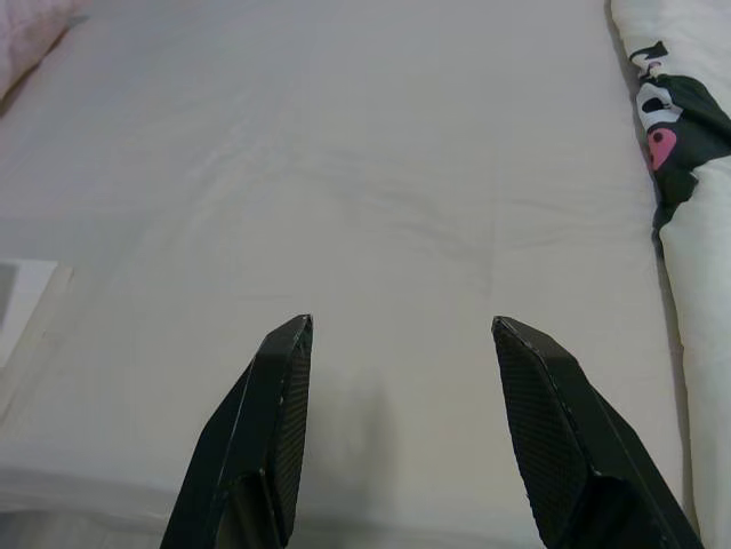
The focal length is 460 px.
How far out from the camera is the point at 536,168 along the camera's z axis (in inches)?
17.08

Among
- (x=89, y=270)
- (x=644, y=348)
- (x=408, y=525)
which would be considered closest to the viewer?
(x=408, y=525)

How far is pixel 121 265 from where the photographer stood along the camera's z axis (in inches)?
15.70

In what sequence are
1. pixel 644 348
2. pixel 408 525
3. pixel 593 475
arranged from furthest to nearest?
1. pixel 644 348
2. pixel 408 525
3. pixel 593 475

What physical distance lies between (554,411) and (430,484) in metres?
0.246

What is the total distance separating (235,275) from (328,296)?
0.081 m

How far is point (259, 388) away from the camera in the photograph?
0.080 metres

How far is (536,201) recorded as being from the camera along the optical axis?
1.351 feet

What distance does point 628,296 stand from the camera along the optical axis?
356 mm

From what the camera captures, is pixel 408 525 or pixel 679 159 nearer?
pixel 408 525

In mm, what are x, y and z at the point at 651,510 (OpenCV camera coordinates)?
(38, 32, 62)

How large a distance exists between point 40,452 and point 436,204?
1.162 ft

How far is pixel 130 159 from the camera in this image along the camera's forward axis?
0.477 m

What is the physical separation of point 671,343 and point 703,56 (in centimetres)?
31.5

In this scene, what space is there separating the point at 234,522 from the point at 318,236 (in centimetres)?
34.3

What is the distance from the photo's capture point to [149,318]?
36.8 centimetres

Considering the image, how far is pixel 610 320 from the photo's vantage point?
34.6cm

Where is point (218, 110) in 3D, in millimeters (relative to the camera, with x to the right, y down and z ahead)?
(-162, -176, 509)

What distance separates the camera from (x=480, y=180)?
0.429 metres

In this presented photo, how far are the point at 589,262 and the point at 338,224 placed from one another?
20.9cm

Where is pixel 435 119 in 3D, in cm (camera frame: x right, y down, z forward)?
(7.1, -15.6, 47.9)

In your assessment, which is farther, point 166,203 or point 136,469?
point 166,203

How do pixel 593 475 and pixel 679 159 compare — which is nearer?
pixel 593 475
